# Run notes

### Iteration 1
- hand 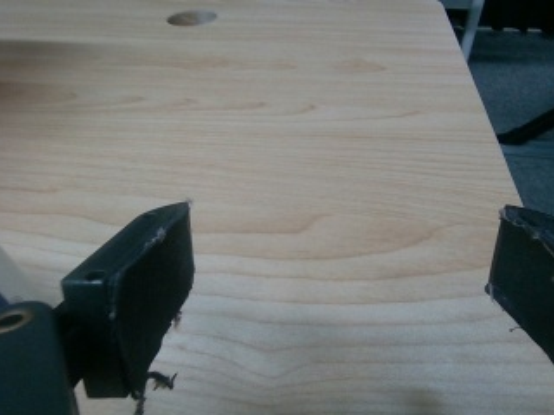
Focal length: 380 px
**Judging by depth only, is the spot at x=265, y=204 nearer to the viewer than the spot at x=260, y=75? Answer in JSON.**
{"answer": true}


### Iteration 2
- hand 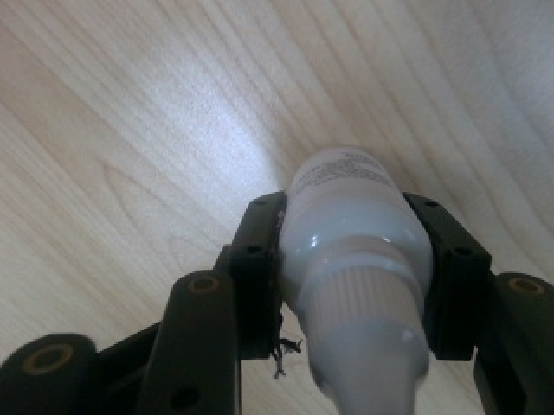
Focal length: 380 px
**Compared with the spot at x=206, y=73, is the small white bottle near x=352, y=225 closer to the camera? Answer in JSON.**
{"answer": true}

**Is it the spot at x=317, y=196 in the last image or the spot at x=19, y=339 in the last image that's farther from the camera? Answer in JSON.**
{"answer": "spot at x=19, y=339 in the last image"}

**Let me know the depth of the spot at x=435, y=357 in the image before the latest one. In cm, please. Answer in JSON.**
{"answer_cm": 12.1}

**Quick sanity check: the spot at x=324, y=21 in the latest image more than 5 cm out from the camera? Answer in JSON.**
{"answer": true}

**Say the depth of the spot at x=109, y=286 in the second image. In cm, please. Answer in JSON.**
{"answer_cm": 14.2}

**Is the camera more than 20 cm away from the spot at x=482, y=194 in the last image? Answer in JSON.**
{"answer": false}

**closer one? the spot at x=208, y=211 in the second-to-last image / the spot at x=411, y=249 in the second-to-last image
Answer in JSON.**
{"answer": "spot at x=411, y=249 in the second-to-last image"}

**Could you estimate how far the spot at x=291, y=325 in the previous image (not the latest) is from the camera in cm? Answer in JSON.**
{"answer_cm": 13.3}

